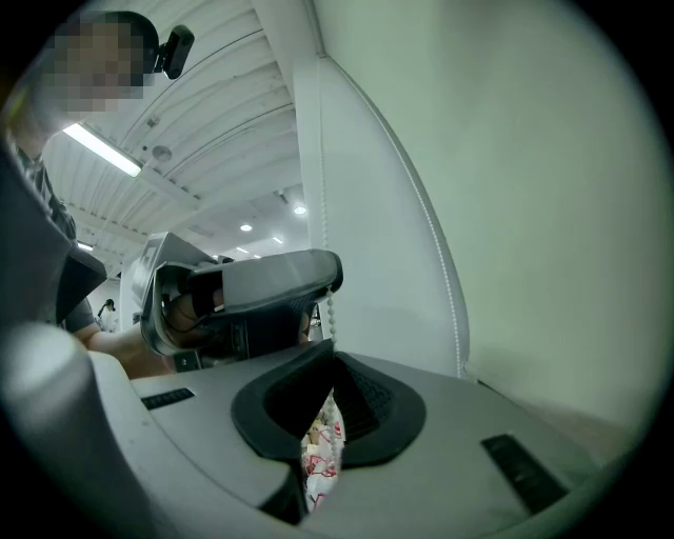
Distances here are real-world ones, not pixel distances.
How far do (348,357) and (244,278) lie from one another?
8.2 cm

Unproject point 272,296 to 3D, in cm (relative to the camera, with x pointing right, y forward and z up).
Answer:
(-3.6, 9.0, -1.7)

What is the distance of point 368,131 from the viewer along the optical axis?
0.311m

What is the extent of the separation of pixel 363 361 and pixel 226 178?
2.263 meters

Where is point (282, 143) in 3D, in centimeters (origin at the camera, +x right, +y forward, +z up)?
(-51.1, 133.9, 126.0)

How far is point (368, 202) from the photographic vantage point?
0.275 m

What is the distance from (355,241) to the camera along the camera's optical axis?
0.266 metres

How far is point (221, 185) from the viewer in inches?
64.32

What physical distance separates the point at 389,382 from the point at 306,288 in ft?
0.216

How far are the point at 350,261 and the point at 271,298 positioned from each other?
18.4 cm

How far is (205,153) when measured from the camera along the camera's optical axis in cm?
114.7

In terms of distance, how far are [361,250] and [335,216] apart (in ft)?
0.262

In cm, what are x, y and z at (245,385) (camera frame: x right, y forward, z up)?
(-3.8, 5.5, -5.2)

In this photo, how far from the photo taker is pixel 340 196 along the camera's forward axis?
0.287 metres

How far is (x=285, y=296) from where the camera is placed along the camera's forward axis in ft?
0.299

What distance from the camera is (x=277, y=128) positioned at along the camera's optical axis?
116.7 cm

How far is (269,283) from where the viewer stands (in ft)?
0.304
